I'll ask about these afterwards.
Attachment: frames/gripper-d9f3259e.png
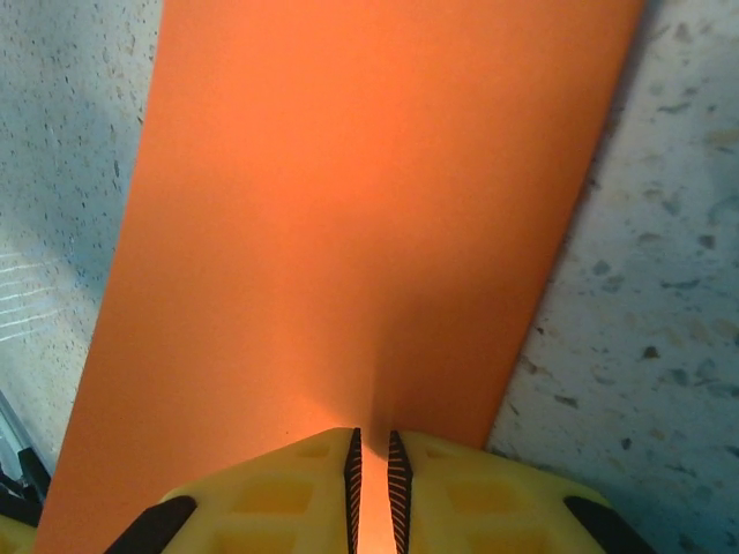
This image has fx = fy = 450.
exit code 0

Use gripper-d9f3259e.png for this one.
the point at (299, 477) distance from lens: 2.7 inches.
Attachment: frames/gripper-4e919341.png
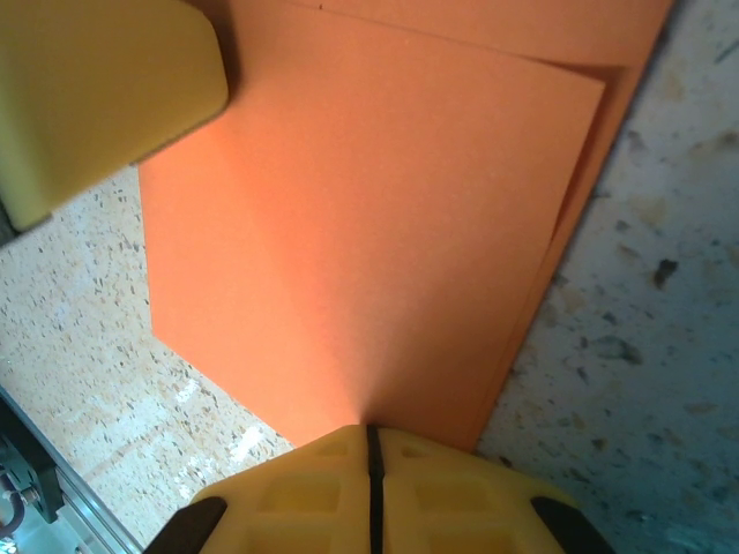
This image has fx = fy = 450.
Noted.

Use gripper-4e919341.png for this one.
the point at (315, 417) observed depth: 4.0 inches.
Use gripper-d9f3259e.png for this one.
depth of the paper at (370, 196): 3.2 inches.
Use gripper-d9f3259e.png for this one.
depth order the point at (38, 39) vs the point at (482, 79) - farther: The point at (38, 39).
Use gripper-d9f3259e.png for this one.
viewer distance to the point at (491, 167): 2.6 inches.
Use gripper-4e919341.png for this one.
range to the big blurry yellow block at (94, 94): 2.3 inches.
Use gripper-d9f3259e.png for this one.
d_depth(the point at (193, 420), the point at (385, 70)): 2.5 inches.
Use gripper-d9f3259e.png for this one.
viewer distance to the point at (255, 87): 3.6 inches.
